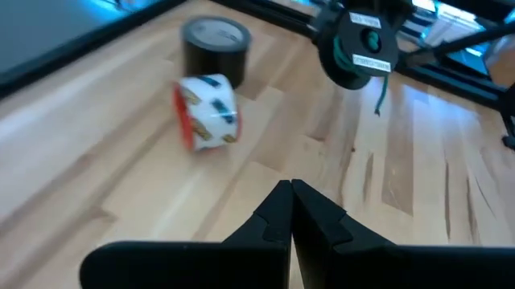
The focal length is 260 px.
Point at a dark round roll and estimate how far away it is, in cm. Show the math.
Position in the image: (215, 36)
Edge pixels: (183, 44), (245, 55)
Size in the image = sqrt((245 - 183)^2 + (55 - 44)^2) = 63 px
Actual size: about 9.3 cm
Distance = focal length * actual size / size in the image = 260 * 9.3 / 63 = 38.4 cm
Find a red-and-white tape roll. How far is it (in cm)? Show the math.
Position in the image: (204, 99)
Edge pixels: (198, 76), (216, 146)
Size in the image = sqrt((216 - 198)^2 + (146 - 76)^2) = 72 px
Actual size: about 8.2 cm
Distance = focal length * actual size / size in the image = 260 * 8.2 / 72 = 29.6 cm
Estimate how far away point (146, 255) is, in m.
0.035
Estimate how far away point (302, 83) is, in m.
0.483
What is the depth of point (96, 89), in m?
0.377
